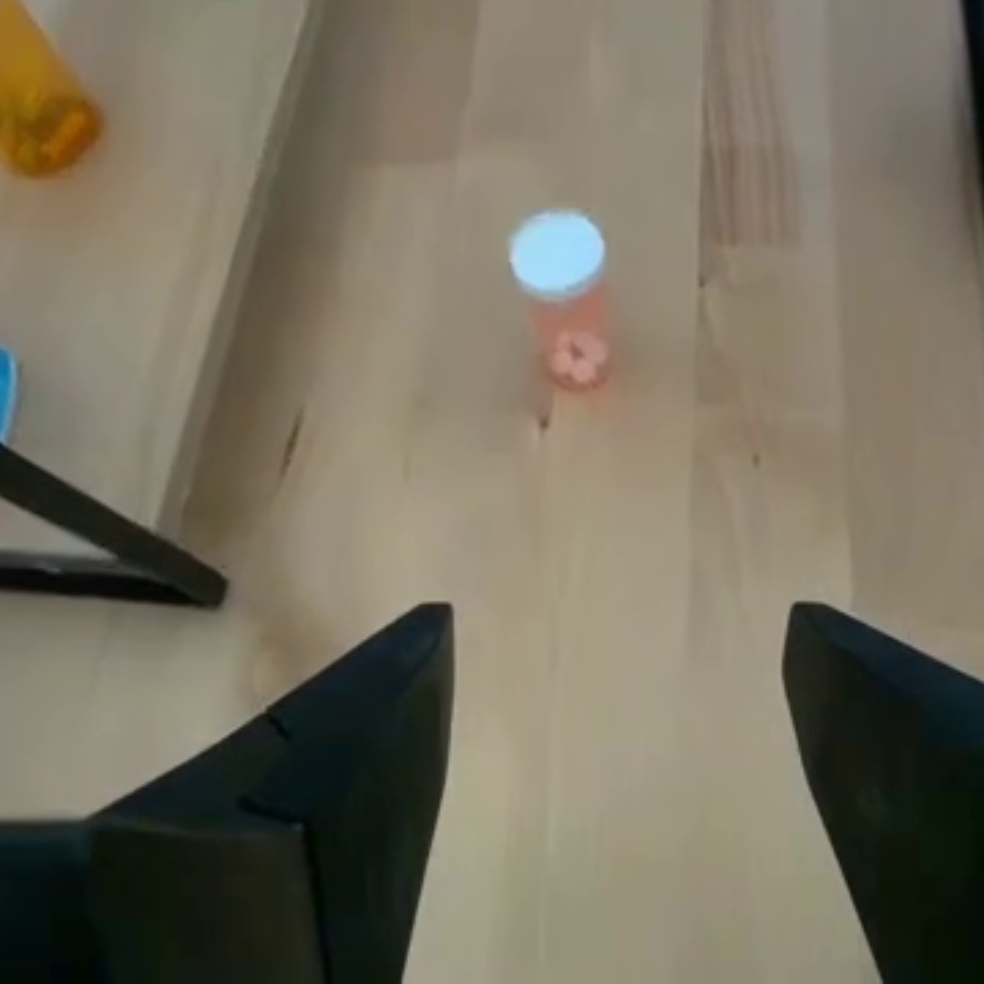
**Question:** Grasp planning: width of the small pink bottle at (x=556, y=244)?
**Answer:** 2.2 cm

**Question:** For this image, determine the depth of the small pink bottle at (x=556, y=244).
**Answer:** 24.8 cm

